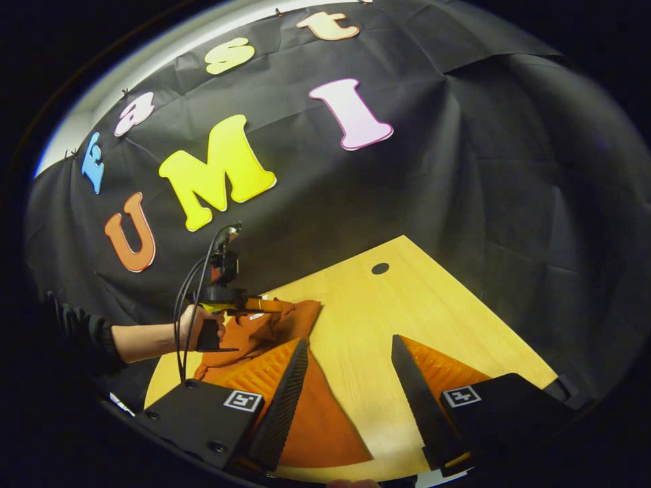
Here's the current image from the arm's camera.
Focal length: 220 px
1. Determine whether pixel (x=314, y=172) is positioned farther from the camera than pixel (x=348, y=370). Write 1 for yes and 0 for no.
1
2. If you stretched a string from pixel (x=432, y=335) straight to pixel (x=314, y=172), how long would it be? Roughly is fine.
58 cm.
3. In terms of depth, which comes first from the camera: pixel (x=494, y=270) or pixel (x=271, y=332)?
Pixel (x=271, y=332).
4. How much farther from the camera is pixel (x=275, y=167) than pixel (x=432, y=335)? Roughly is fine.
29 cm.
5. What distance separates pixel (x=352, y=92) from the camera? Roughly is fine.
55 cm.
